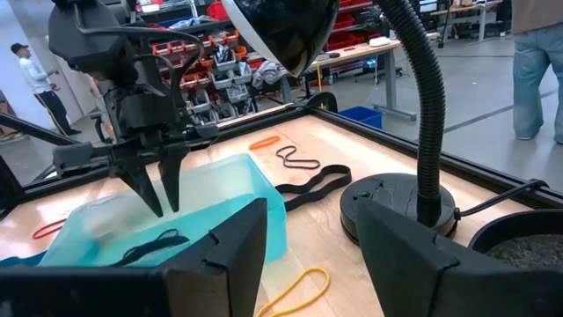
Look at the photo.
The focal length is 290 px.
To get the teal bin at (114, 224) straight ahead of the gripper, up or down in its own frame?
down

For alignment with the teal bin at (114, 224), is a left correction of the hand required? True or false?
true

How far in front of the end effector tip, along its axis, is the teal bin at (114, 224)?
25.7 cm

